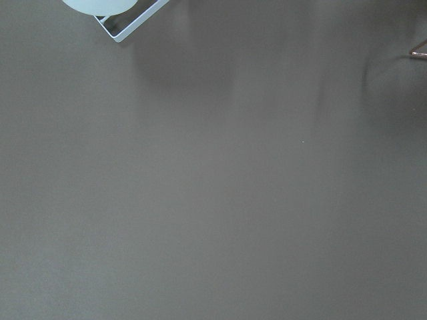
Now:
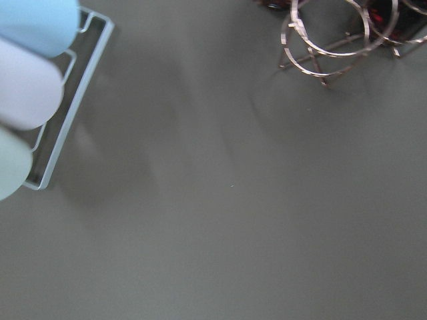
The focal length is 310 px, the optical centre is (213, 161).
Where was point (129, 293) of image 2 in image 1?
[121, 217]
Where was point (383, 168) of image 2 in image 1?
out of view
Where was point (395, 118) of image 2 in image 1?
out of view
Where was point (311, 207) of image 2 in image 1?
[340, 194]
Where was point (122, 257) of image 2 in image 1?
[126, 177]
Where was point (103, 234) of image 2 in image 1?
[114, 147]
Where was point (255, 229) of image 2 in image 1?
[275, 197]
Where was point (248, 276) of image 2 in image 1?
[251, 241]
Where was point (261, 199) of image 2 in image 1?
[293, 168]
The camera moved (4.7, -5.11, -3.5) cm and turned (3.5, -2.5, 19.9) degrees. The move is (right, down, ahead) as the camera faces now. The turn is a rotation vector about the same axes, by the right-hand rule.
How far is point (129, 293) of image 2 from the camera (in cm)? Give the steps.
In image 1: (121, 217)
Lens distortion: small
Corrected for the turn = (121, 217) rotated by (-3.5, 2.5, -19.9) degrees = (162, 262)
Shift in x = 162 - 129 = 33 px
Pixels from centre = 162 - 213 = -51 px
Depth = (focal length × move right - pixels from centre × move ahead) / shift = (310 × 4.7 - (-51) × (-3.5)) / 33 = (1457 - 178.5) / 33 = 1278.5 / 33 = 38.7 cm
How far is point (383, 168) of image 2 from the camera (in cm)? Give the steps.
In image 1: out of view, so can't triangulate
Depth ≈ 37.2 cm
